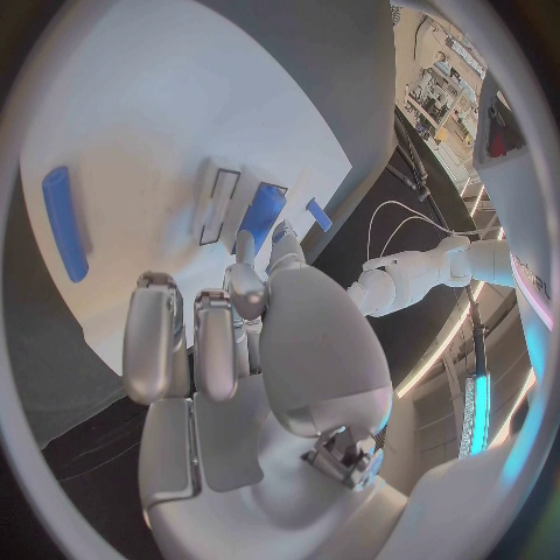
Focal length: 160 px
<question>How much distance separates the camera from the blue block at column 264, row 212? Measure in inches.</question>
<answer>Estimated at 4.9 in.</answer>
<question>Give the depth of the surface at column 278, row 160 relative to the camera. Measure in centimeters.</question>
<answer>Its depth is about 13.0 cm.</answer>
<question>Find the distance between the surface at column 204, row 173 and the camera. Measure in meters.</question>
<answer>The depth is 0.091 m.</answer>
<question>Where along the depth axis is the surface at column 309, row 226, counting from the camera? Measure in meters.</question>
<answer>It's about 0.335 m away.</answer>
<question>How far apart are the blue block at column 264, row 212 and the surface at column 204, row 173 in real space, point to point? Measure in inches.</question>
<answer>Around 2.1 in.</answer>
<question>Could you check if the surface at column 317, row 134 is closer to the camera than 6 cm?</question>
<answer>No</answer>
